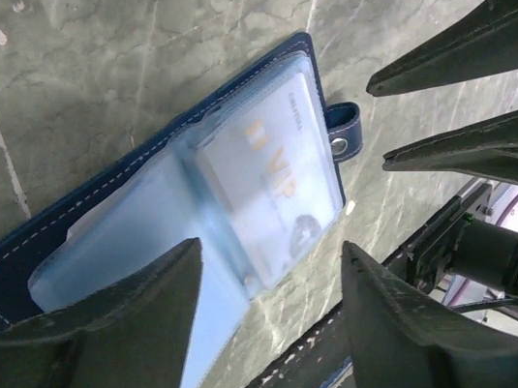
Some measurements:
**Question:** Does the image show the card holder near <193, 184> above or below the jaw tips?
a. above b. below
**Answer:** a

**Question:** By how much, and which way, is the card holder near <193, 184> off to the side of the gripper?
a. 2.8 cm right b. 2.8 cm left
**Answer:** b

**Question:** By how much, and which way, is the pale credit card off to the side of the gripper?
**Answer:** 0.4 cm left.

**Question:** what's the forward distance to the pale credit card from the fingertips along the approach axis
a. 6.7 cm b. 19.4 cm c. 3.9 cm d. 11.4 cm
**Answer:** c

